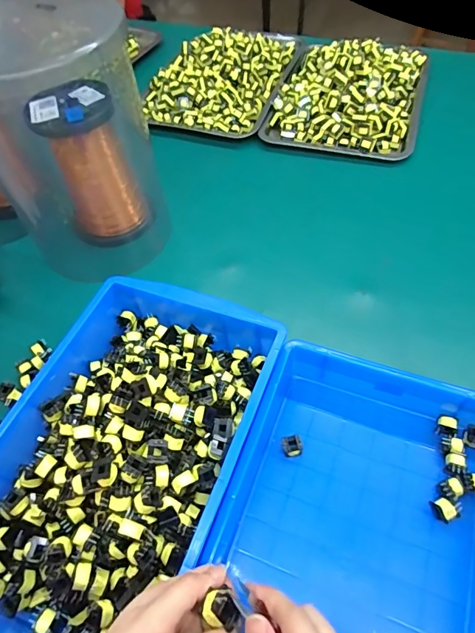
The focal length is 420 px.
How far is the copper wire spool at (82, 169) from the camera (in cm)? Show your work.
Edge pixels: (59, 85), (117, 242)
Actual span ~ 24.9 cm
Span in pixels = sqrt((117 - 59)**2 + (242 - 85)**2) = 167 px
Distance from the camera = focal length * actual span / span in pixels = 420 * 24.9 / 167 = 62.6 cm
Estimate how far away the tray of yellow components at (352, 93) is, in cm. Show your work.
Edge pixels: (272, 101), (422, 100)
Actual span ~ 29.6 cm
Span in pixels = sqrt((422 - 272)**2 + (101 - 100)**2) = 150 px
Distance from the camera = focal length * actual span / span in pixels = 420 * 29.6 / 150 = 82.9 cm
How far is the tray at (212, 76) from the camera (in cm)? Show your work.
Edge pixels: (148, 122), (299, 40)
Actual span ~ 36.5 cm
Span in pixels = sqrt((299 - 148)**2 + (122 - 40)**2) = 172 px
Distance from the camera = focal length * actual span / span in pixels = 420 * 36.5 / 172 = 89.1 cm
